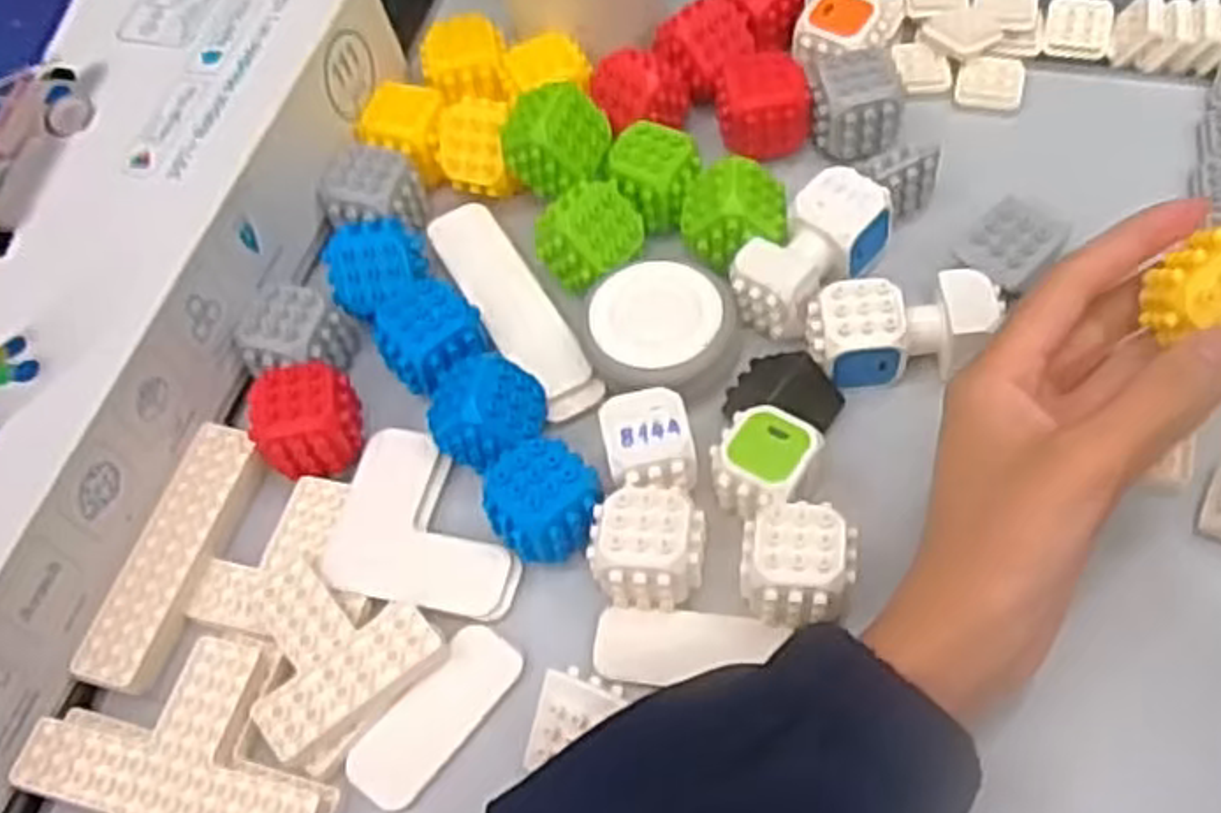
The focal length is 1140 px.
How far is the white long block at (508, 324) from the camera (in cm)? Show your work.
Edges: (449, 210), (584, 413)
Actual size ≈ 9.7 cm
Size in pixels = √((584 − 449)² + (413 − 210)²) = 244 px
Depth = focal length × actual size ÷ size in pixels = 1140 × 9.7 ÷ 244 = 45.3 cm
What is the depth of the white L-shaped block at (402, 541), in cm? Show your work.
Edges: (334, 525), (522, 574)
Actual size ≈ 6.9 cm
Size in pixels = √((522 − 334)² + (574 − 525)²) = 194 px
Depth = focal length × actual size ÷ size in pixels = 1140 × 6.9 ÷ 194 = 40.5 cm
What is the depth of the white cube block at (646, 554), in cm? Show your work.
Edges: (646, 483), (646, 609)
Actual size ≈ 4.2 cm
Size in pixels = 609 − 483 = 126 px
Depth = focal length × actual size ÷ size in pixels = 1140 × 4.2 ÷ 126 = 38.0 cm
